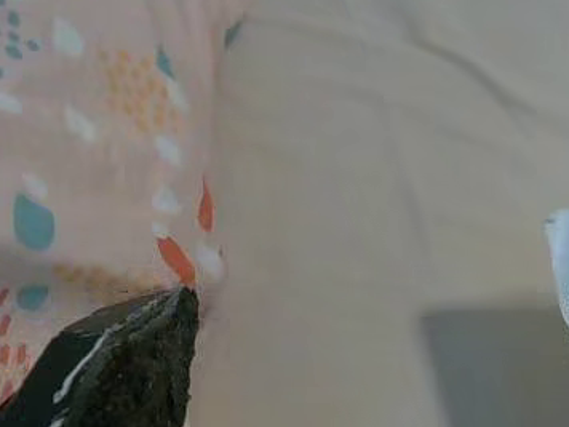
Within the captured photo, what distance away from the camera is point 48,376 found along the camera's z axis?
0.074 m

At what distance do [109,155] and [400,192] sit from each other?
21.1 centimetres

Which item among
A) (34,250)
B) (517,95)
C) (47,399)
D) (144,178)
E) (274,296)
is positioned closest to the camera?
(47,399)

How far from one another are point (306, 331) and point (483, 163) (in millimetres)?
182

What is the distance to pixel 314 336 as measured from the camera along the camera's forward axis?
1.320 feet

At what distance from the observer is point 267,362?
398 millimetres

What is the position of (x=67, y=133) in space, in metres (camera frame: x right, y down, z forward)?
(-0.103, -0.038, 0.321)

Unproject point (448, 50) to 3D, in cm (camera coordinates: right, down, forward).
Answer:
(14.0, -13.9, 55.1)

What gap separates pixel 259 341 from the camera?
1.339ft

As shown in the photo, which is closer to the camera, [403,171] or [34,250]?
[34,250]

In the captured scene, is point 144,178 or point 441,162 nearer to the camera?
point 144,178

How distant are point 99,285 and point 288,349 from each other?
0.472ft

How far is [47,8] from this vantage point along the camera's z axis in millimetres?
352

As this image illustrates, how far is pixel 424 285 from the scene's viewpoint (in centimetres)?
41.0

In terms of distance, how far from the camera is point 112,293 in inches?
11.84

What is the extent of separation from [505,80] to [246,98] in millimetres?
213

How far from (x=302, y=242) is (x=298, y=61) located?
0.194 meters

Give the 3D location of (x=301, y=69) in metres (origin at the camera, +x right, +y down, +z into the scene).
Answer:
(0.015, -0.123, 0.564)

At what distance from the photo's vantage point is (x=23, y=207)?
27.7 cm

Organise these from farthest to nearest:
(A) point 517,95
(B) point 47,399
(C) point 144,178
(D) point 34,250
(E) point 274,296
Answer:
(A) point 517,95 > (E) point 274,296 > (C) point 144,178 > (D) point 34,250 > (B) point 47,399

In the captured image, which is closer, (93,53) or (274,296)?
(93,53)

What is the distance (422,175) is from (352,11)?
21.1 centimetres

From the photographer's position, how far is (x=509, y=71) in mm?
523
